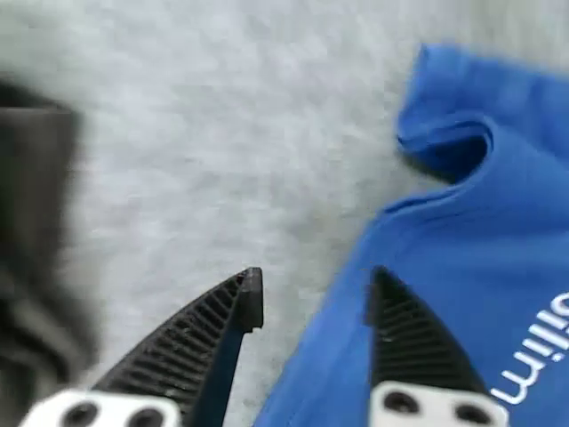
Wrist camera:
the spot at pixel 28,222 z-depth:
5.8 inches
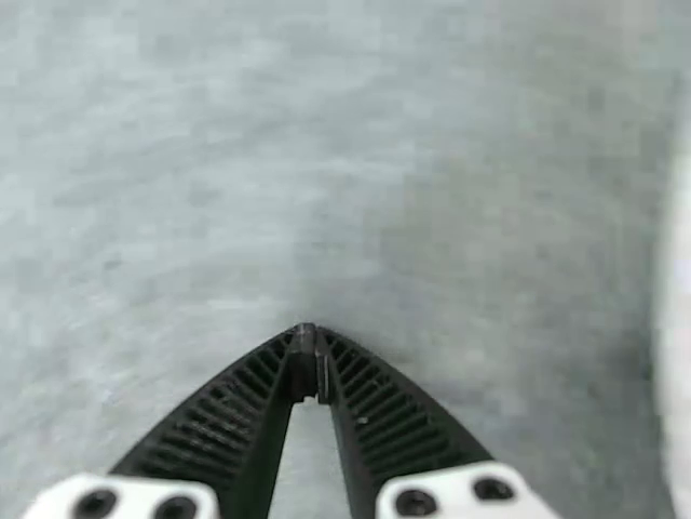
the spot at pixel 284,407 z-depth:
4.3 inches
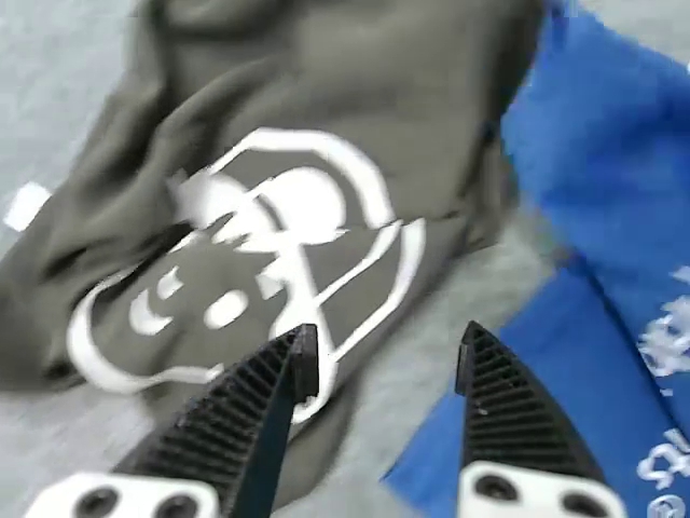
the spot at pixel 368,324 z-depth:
6.8 inches
